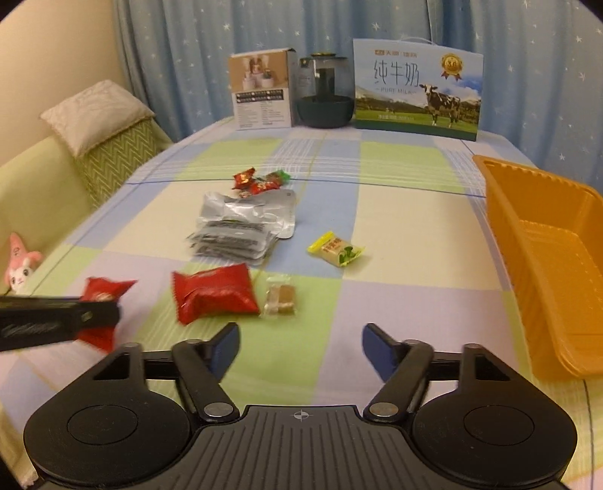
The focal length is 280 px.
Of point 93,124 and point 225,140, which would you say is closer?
point 225,140

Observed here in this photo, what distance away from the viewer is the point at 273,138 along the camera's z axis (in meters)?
0.52

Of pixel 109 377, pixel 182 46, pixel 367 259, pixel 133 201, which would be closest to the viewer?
pixel 109 377

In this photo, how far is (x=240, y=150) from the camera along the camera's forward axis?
1.570ft

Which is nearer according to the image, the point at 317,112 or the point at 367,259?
the point at 367,259

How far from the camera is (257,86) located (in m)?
0.53

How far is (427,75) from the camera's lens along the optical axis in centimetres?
43.4

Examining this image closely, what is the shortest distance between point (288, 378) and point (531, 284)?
17.7 cm

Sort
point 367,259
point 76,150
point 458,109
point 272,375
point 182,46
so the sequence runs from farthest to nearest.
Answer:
point 182,46
point 76,150
point 458,109
point 367,259
point 272,375

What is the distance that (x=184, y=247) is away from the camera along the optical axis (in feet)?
0.92

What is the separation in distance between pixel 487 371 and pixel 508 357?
13.1 cm

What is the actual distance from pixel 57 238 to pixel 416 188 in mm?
1366

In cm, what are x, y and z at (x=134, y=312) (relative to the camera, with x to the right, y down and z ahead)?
(-14.7, 4.5, 21.9)

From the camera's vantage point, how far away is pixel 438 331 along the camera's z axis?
184 millimetres

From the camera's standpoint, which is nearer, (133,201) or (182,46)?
(133,201)

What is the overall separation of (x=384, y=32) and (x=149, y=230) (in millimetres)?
816

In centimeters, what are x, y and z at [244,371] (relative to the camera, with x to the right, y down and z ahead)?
(-3.7, 7.3, 17.5)

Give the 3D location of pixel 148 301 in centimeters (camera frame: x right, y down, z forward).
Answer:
(-13.6, 3.6, 22.7)

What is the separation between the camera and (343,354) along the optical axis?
0.18m

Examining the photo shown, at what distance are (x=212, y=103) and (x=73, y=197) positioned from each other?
760 millimetres

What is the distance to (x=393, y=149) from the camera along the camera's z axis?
441 millimetres

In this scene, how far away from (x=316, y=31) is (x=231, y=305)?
2.903 ft

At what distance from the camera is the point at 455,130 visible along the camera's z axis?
1.599ft
